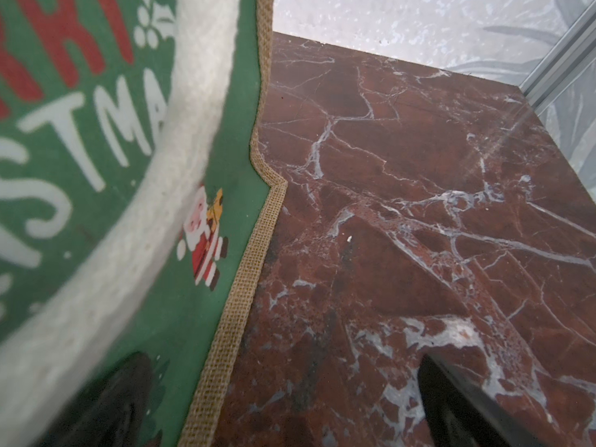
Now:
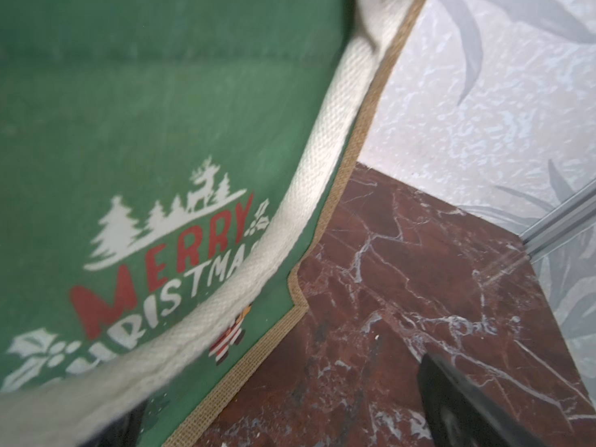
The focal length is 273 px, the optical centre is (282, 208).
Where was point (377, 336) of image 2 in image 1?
[349, 238]
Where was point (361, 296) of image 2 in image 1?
[324, 194]
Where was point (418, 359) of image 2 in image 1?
[408, 253]
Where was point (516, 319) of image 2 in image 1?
[526, 178]
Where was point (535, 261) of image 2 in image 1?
[540, 113]
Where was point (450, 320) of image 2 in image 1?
[444, 198]
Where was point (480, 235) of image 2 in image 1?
[471, 94]
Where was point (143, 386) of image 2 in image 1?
moved
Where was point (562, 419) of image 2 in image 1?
[595, 278]
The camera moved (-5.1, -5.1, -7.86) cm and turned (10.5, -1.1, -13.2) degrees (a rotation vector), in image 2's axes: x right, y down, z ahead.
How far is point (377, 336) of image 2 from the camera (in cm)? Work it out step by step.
Match in image 1: (349, 238)
Lens distortion: small, but non-square pixels can throw off triangulation
Estimated depth ≈ 27.0 cm
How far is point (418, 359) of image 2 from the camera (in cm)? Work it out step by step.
Match in image 1: (408, 253)
Lens distortion: small, but non-square pixels can throw off triangulation
Estimated depth ≈ 26.6 cm
